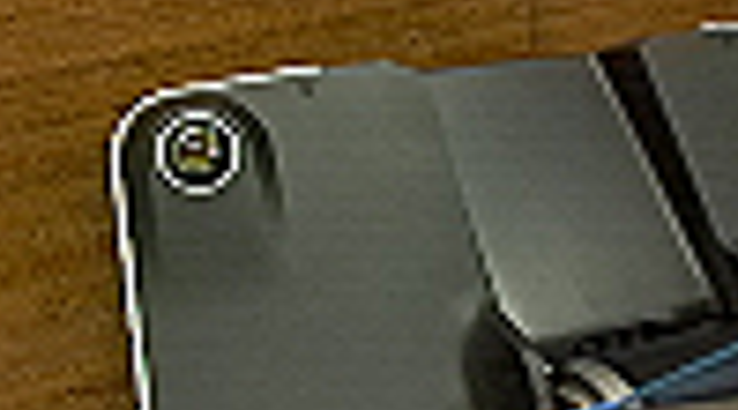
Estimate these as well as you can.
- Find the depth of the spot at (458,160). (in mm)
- About 522 millimetres
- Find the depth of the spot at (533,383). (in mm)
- About 416 millimetres
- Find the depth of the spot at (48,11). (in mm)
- About 754 millimetres
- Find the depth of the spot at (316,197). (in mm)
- About 458 millimetres
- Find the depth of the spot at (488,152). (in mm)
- About 530 millimetres
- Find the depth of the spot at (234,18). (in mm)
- About 645 millimetres
